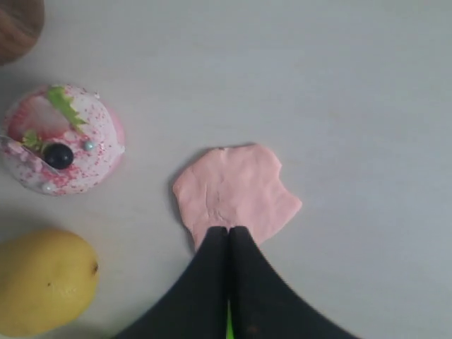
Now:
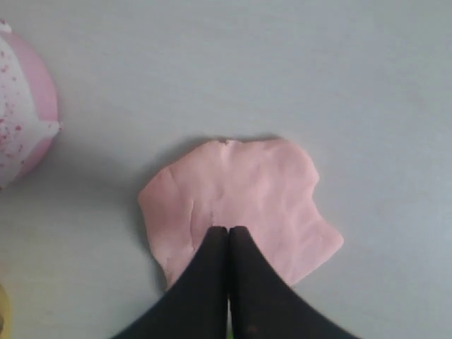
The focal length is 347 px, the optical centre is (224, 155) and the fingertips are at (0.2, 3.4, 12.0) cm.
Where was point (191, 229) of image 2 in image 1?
[206, 203]
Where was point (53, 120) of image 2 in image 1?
[122, 144]
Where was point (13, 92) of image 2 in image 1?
[107, 127]
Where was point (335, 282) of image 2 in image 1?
[300, 231]
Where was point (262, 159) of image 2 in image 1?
[245, 157]
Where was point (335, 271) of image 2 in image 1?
[299, 223]
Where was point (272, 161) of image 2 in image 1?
[251, 157]
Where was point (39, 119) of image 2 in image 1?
[118, 142]
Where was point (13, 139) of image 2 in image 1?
[107, 152]
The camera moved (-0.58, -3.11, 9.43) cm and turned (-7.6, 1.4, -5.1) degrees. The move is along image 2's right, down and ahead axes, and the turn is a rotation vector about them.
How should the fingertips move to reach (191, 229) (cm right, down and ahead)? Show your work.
Match in image 1: (206, 203)
Lens distortion: small
Corrected for the turn = (206, 203) rotated by (7.6, -1.4, 5.1) degrees = (196, 155)
Parallax in y = 155 - 229 = -74 px
Pixels from centre = 155 - 155 = 0 px
Depth = (focal length * move down - pixels from centre * move ahead) / parallax = (347 * (-3.11) - 0 * 9.43) / (-74) = (-1079.17 - 0) / (-74) = -1079.17 / (-74) = 14.6 cm
Right of the camera = (x - centre x) * depth / focal length = (191 - 224) * 14.6 / 347 = -1.4 cm
Down from the camera = (y - centre y) * depth / focal length = (229 - 155) * 14.6 / 347 = 3.1 cm
Offset = (right, down, depth) - fingertips = (-1.4, 3.1, 14.6) - (0.2, 3.4, 12.0) = (-1.6, -0.3, 2.6) cm
Between the fingers? no
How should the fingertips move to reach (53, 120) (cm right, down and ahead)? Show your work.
Match in image 1: (122, 144)
Lens distortion: small
Corrected for the turn = (122, 144) rotated by (7.6, -1.4, 5.1) degrees = (115, 88)
Parallax in x = 115 - 53 = 62 px
Pixels from centre = 115 - 224 = -109 px
Depth = (focal length * move right - pixels from centre * move ahead) / parallax = (347 * (-0.58) - (-109) * 9.43) / 62 = (-201.26 - (-1027.87)) / 62 = 826.61 / 62 = 13.3 cm
Right of the camera = (x - centre x) * depth / focal length = (53 - 224) * 13.3 / 347 = -6.6 cm
Down from the camera = (y - centre y) * depth / focal length = (120 - 155) * 13.3 / 347 = -1.3 cm
Offset = (right, down, depth) - fingertips = (-6.6, -1.3, 13.3) - (0.2, 3.4, 12.0) = (-6.8, -4.7, 1.3) cm
Between the fingers? no
